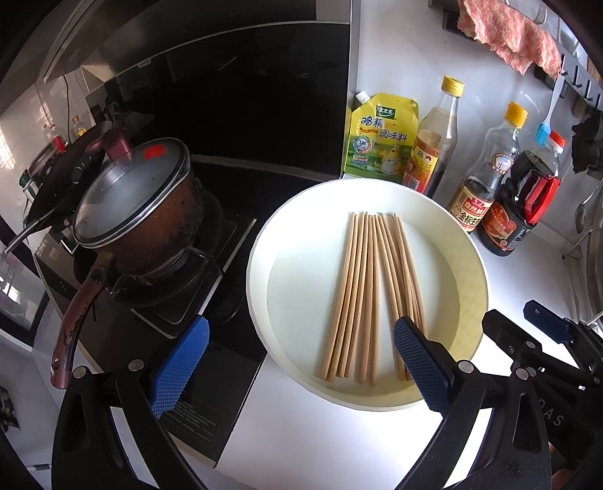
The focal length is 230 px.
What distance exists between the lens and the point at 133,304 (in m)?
0.251

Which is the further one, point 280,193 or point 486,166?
point 280,193

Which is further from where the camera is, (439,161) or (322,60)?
(439,161)

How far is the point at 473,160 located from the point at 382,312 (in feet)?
1.194

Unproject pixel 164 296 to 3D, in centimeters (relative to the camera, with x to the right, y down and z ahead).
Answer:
(-17.8, 5.9, 26.0)

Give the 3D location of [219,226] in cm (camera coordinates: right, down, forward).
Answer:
(-11.8, -3.6, 31.5)

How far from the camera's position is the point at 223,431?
0.672ft

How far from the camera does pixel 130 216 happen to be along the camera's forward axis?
0.608 feet

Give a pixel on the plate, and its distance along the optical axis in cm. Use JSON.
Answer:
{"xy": [260, 241], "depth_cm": 25.7}

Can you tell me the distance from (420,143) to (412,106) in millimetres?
107

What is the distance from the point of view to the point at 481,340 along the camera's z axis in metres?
0.179

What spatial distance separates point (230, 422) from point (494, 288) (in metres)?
0.451

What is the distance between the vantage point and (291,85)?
0.979 feet

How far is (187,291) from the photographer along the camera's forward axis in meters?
0.305

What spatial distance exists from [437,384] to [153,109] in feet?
2.830

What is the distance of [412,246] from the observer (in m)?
0.315

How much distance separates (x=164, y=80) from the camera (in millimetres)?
447
